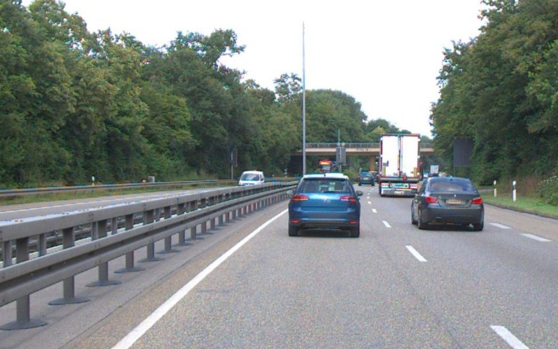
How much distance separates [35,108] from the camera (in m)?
66.5

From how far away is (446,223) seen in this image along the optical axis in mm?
28718

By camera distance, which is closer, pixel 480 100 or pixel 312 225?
pixel 312 225

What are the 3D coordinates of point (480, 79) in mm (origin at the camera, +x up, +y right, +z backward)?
(5501, 12240, -63381)

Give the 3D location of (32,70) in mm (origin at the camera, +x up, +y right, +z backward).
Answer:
(6137, -15327, -66559)

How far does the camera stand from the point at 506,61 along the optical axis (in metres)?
59.6

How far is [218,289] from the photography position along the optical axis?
13.8 metres

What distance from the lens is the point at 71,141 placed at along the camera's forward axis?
7689 cm

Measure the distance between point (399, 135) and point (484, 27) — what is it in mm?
8473

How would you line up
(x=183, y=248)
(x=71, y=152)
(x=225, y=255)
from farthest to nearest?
(x=71, y=152), (x=183, y=248), (x=225, y=255)

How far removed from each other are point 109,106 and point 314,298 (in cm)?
6625

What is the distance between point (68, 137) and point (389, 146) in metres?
24.3

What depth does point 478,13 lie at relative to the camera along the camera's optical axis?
65479 millimetres

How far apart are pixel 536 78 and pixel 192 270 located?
1654 inches

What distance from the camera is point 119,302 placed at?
12.5 metres

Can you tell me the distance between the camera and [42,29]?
251ft

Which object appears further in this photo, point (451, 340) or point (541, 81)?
point (541, 81)

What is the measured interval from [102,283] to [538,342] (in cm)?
706

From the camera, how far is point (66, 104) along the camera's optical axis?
221 feet

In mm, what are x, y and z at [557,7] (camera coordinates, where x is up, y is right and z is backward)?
(8632, 15093, -56524)

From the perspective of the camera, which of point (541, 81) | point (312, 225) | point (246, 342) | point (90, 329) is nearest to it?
point (246, 342)

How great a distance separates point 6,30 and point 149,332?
57.2 metres

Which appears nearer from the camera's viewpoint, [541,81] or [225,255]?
[225,255]
